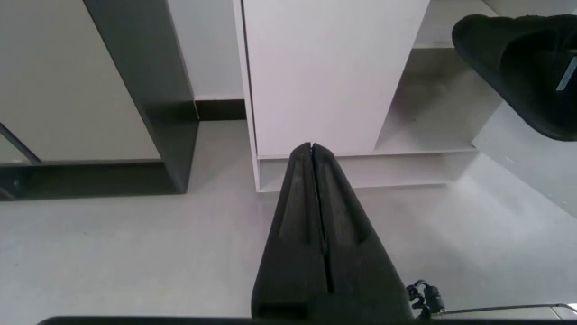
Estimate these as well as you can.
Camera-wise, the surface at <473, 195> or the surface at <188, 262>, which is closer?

the surface at <188, 262>

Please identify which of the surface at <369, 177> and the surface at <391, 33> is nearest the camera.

the surface at <391, 33>

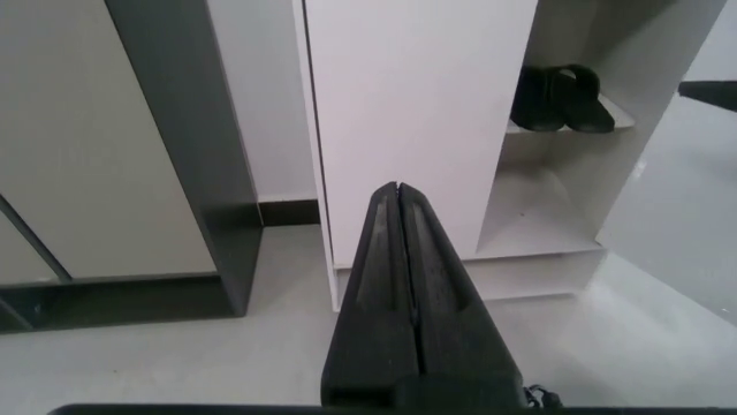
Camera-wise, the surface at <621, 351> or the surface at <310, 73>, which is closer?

the surface at <310, 73>

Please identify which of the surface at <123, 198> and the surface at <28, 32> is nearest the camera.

the surface at <28, 32>

